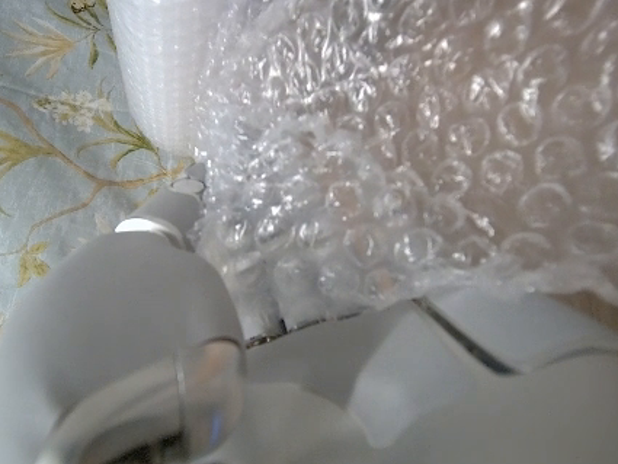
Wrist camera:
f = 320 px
Camera-to-pixel column 31, row 15 range? Reply in plain English.
Answer:
Looking through the camera, pixel column 31, row 15 is about 49.6 cm away.
Is pixel column 109, row 54 further away from the camera than pixel column 41, row 95?
Answer:
yes
Q: distance between pixel column 34, row 63 and pixel column 41, row 95? Reply in plain English.
Answer:
The distance of pixel column 34, row 63 from pixel column 41, row 95 is about 6.1 cm.
Range to pixel column 57, row 154? Reply in plain English.
Answer:
The camera is separated from pixel column 57, row 154 by 42.2 cm.
How much distance lies between pixel column 57, row 154 and pixel column 31, row 15, point to point? Reply in plain English.
Answer:
The vector from pixel column 57, row 154 to pixel column 31, row 15 has a length of 26.3 cm.
what is distance of pixel column 140, row 147 to the camera
Reply in plain English.
Answer:
The scene depth at pixel column 140, row 147 is 49.0 cm.
Using depth, how far is pixel column 140, row 147 from pixel column 109, row 54? Reply in plain English.
Answer:
The distance of pixel column 140, row 147 from pixel column 109, row 54 is about 17.4 cm.
How far into the scene is pixel column 34, row 63, counting from the camera? Reply in plain English.
Answer:
The range from the camera to pixel column 34, row 63 is 46.7 cm.
